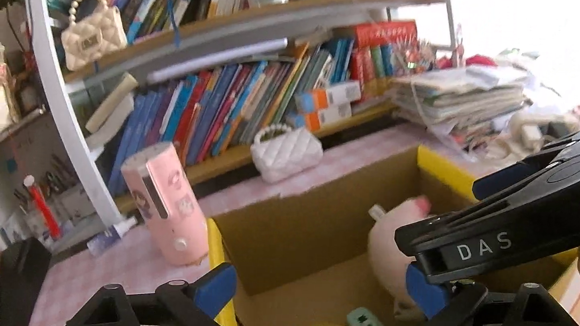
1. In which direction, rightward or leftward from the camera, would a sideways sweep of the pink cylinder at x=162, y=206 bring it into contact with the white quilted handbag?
Rightward
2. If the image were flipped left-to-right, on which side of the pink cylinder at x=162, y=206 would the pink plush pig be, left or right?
Left
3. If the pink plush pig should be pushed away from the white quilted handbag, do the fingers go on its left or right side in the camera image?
Left
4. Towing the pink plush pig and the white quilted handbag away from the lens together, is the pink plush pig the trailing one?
Yes
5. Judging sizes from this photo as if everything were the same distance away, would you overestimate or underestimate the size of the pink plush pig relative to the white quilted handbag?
Overestimate
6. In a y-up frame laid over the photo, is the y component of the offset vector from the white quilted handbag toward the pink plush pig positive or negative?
Negative
